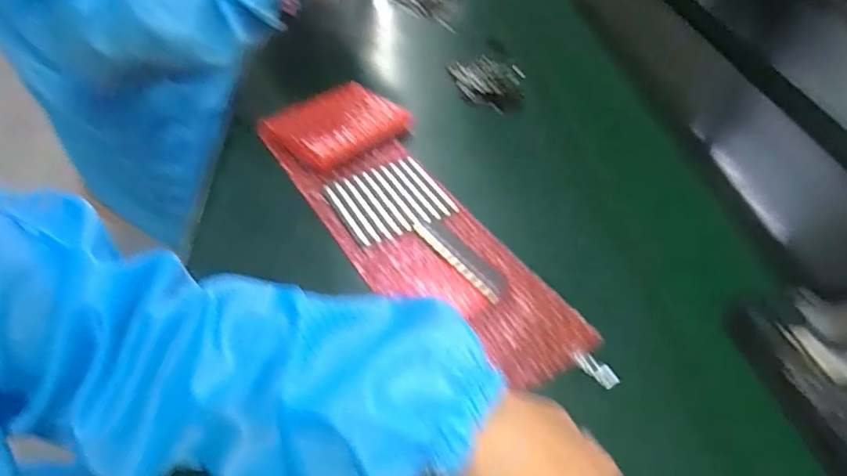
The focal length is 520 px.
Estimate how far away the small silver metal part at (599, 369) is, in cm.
35.7
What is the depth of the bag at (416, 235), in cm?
46.7
